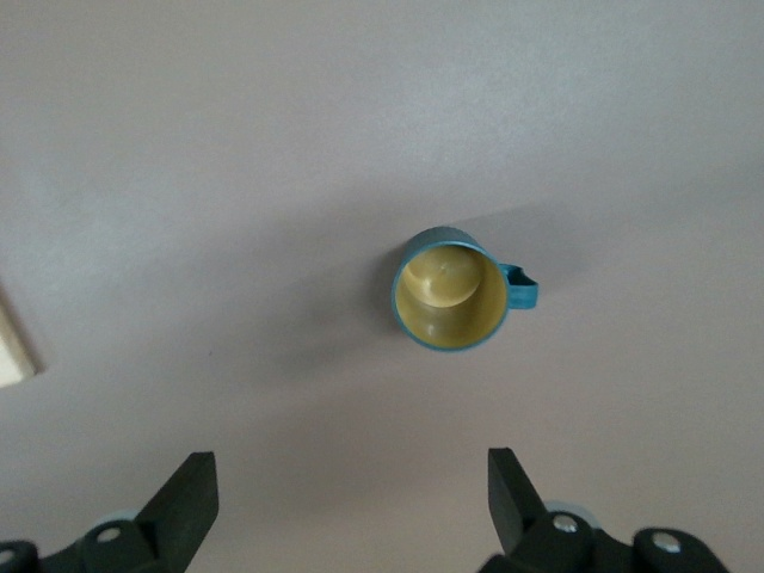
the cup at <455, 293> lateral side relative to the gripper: Right
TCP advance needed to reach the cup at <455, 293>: 26 cm
